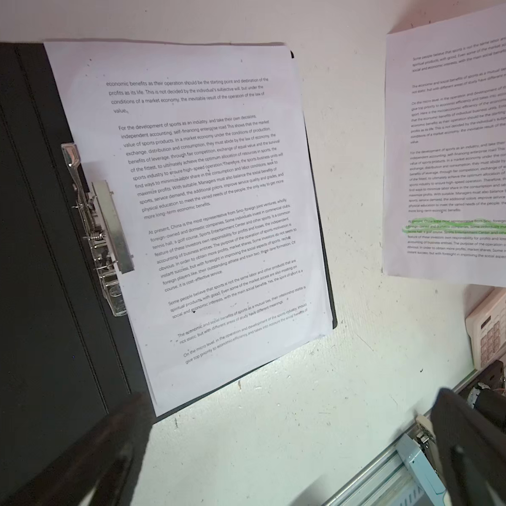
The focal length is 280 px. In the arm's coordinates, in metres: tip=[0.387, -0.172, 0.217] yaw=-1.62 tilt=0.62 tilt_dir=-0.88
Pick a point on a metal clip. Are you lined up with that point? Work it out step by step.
Metal clip: pixel (95, 206)
Where the gripper would land if it went straight down: (184, 293)
Offset right in the picture ≈ -0.068 m
Offset up in the picture ≈ 0.074 m
Picture right, in the arm's axes = (cos(yaw), sin(yaw)) = (cos(-1.62), sin(-1.62)) = (-0.049, -0.999)
Picture up, in the arm's axes = (-sin(yaw), cos(yaw)) = (0.999, -0.049)
Move = offset right × picture right + offset up × picture up = -0.068 × (-0.049, -0.999) + 0.074 × (0.999, -0.049) = (0.077, 0.064) m
Goal = tip + move = (0.387, -0.172) + (0.077, 0.064) = (0.464, -0.108) m
Length of the move = √(0.077² + 0.064²) = 0.100 m
Lined up (within 0.02 m)? 0.100 ≥ 0.02, so no
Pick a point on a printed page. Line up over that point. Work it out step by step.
Printed page: pixel (496, 78)
Where the gripper would land if it went straight down: (184, 293)
Offset right in the picture ≈ 0.324 m
Offset up in the picture ≈ 0.217 m
Picture right, in the arm's axes = (cos(yaw), sin(yaw)) = (cos(-1.62), sin(-1.62)) = (-0.049, -0.999)
Picture up, in the arm's axes = (-sin(yaw), cos(yaw)) = (0.999, -0.049)
Move = offset right × picture right + offset up × picture up = 0.324 × (-0.049, -0.999) + 0.217 × (0.999, -0.049) = (0.201, -0.334) m
Goal = tip + move = (0.387, -0.172) + (0.201, -0.334) = (0.588, -0.506) m
Length of the move = √(0.201² + (-0.334)²) = 0.390 m
Lined up before moving (within 0.02 m)? 0.390 ≥ 0.02, so no
